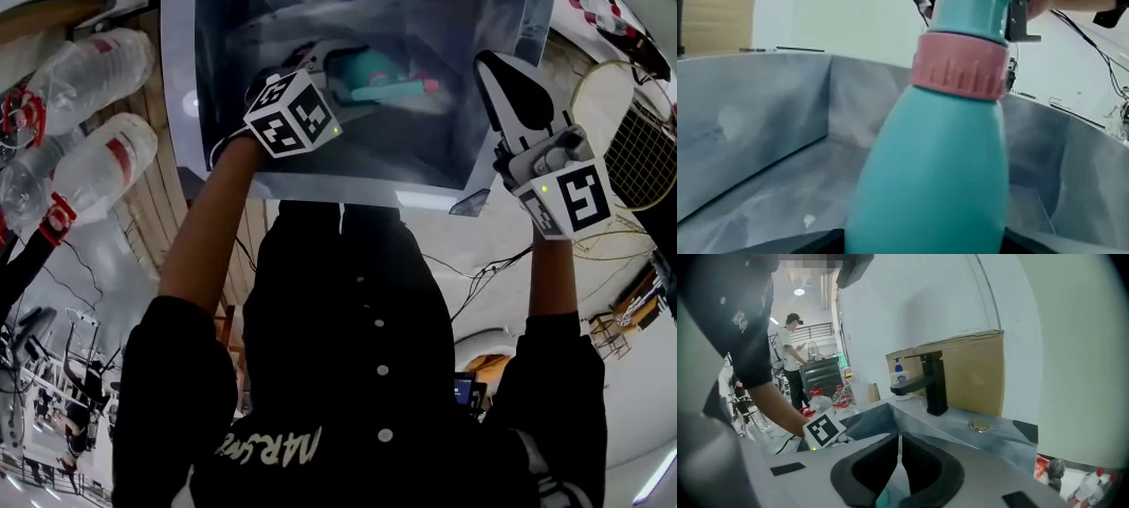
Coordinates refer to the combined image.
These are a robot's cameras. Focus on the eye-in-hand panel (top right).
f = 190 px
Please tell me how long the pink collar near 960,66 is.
29 millimetres
